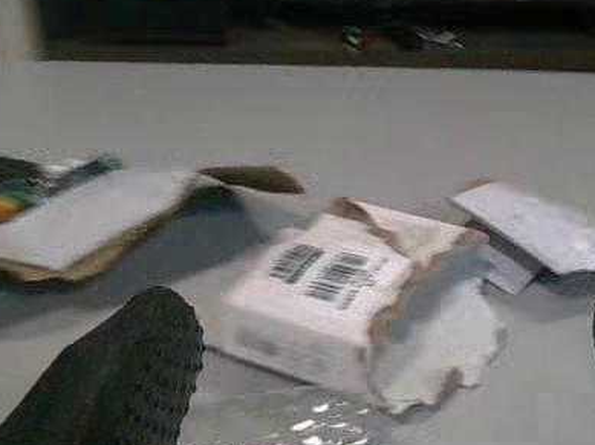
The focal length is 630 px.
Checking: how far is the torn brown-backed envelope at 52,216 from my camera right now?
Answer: I'd estimate 31.1cm.
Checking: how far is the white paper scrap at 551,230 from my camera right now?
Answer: I'd estimate 28.2cm.
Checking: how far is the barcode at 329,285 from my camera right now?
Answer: I'd estimate 22.5cm.
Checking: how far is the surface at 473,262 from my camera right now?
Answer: I'd estimate 27.6cm.
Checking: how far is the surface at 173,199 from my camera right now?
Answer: I'd estimate 27.3cm.
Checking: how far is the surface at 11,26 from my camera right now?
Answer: I'd estimate 102.8cm.
